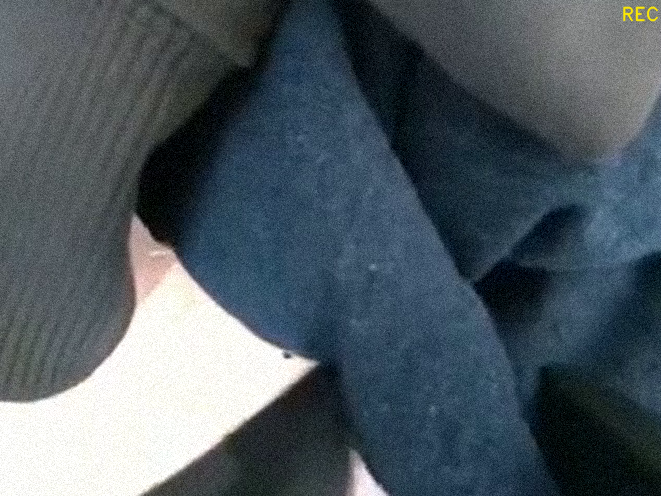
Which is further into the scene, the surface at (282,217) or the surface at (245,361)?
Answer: surface at (245,361)
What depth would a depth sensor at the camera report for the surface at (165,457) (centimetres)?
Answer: 18.4
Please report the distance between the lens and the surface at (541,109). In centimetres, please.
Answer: 8.2
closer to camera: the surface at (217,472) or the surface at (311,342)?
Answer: surface at (217,472)
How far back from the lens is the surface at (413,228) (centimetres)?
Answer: 8.9
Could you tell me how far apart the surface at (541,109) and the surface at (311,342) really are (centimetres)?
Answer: 4.3
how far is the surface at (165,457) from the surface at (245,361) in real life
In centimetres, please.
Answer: 3.5
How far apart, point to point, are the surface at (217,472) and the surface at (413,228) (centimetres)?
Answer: 4.0
